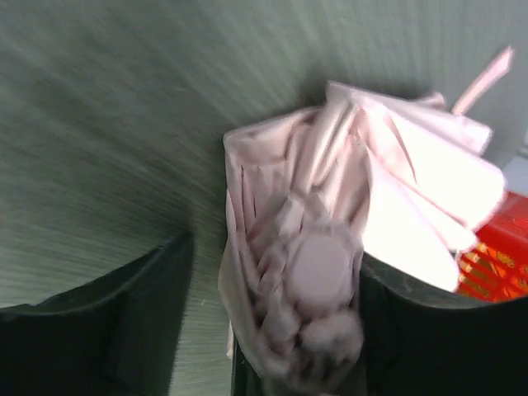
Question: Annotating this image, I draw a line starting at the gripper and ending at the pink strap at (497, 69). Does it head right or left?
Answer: right

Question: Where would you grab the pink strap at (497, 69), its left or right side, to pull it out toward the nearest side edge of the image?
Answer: right

